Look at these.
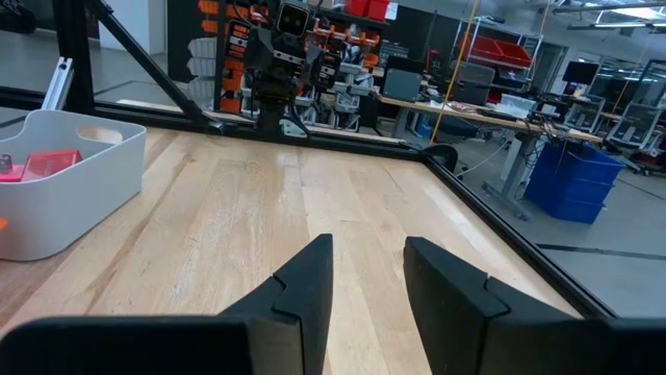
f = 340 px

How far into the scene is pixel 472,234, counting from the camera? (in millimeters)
~506 millimetres

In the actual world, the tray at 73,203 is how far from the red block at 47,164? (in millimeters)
~57 millimetres

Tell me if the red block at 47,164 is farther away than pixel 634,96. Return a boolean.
false

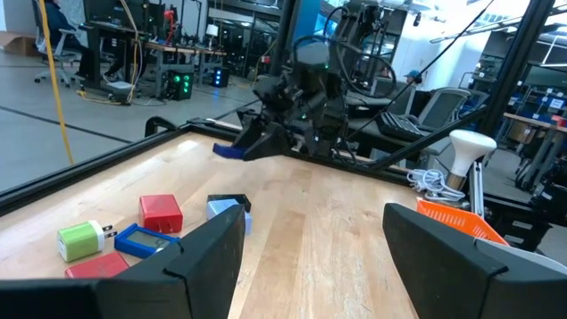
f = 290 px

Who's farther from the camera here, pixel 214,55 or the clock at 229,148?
pixel 214,55

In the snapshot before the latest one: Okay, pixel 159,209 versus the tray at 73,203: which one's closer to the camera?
the tray at 73,203

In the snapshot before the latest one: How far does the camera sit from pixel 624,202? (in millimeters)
~3505 millimetres

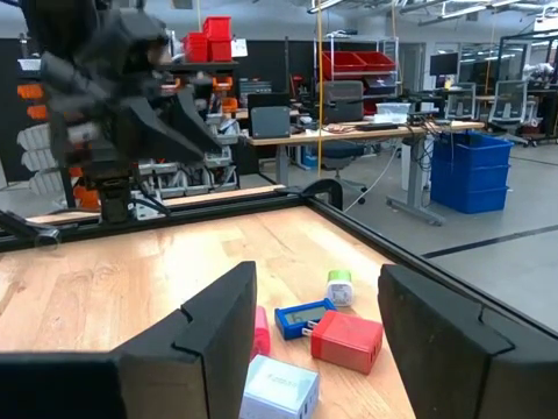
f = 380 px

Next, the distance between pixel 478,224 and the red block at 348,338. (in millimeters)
~2785 millimetres

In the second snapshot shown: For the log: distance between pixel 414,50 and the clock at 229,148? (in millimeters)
~4218 millimetres

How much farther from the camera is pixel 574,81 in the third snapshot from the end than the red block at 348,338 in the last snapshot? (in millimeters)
3868 millimetres

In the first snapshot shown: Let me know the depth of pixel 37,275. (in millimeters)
~281 millimetres

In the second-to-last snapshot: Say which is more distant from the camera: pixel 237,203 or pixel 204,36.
pixel 204,36

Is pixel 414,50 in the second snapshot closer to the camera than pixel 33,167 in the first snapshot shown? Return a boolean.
false

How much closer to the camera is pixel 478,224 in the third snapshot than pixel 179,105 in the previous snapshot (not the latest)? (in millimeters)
1405 millimetres

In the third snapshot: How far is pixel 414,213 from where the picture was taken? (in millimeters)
~2955 millimetres

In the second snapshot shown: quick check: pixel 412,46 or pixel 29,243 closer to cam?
pixel 29,243

